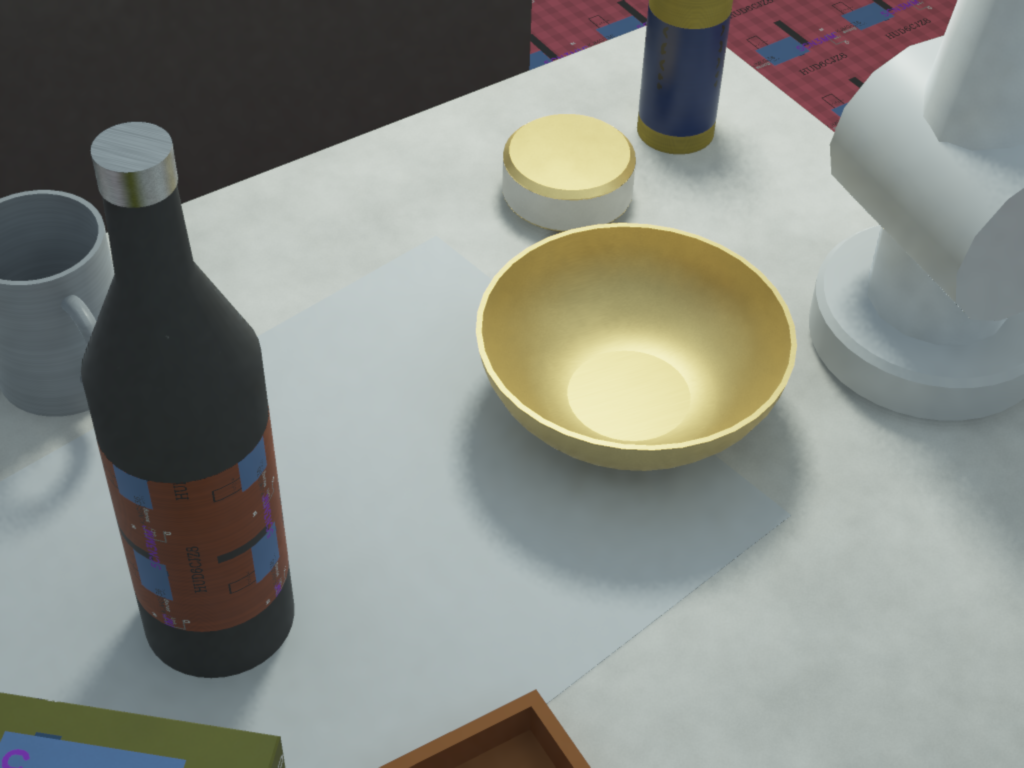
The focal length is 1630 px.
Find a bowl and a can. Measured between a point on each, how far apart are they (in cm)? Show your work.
Bowl: pixel (635, 344), depth ≈ 96.2 cm
Can: pixel (568, 172), depth ≈ 102.3 cm
Difference across the image ≈ 11.6 cm
Depth difference = 102.3 − 96.2 = 6.1 cm
Total distance = √(difference across the image² + depth difference²) = √(11.6² + 6.1²) = 13.1 cm
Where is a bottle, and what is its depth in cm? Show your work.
Pixel: (183, 428)
Edge pixels: (92, 420), (264, 378)
Span in pixels = √((264 − 92)² + (420 − 378)²) = 177 px
Real span ≈ 7.4 cm
Depth = focal length × real span / span in pixels = 1630 × 7.4 / 177 = 68.1 cm
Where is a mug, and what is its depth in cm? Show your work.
Pixel: (52, 305)
Edge pixels: (56, 191), (56, 416)
Span in pixels = 416 − 191 = 225 px
Real span ≈ 12.6 cm
Depth = focal length × real span / span in pixels = 1630 × 12.6 / 225 = 91.3 cm
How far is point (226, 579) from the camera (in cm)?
75.0
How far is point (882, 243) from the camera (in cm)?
91.9
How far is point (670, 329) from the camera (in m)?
0.96
